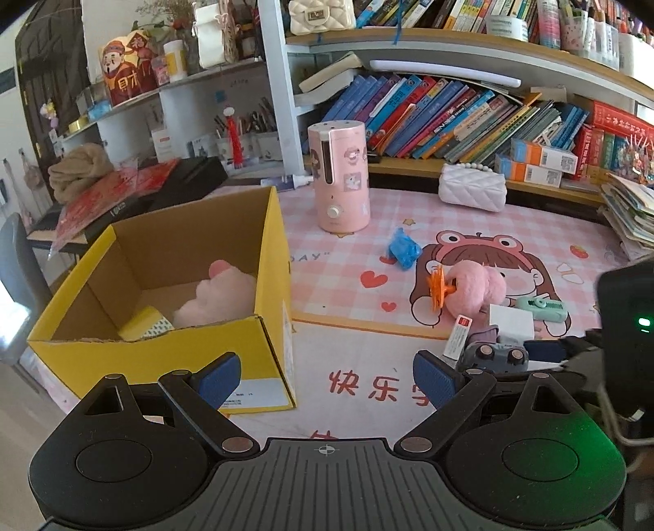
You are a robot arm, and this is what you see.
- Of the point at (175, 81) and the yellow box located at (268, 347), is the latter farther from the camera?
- No.
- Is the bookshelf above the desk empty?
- No, the shelf is packed with books.
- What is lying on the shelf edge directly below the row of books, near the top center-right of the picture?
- A white quilted pouch
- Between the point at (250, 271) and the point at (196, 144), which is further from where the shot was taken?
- The point at (196, 144).
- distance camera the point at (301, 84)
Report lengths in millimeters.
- 555 mm.
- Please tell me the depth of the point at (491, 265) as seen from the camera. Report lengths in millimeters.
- 374 mm.
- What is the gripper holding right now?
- The gripper isn't holding anything; its jaws are open and empty.
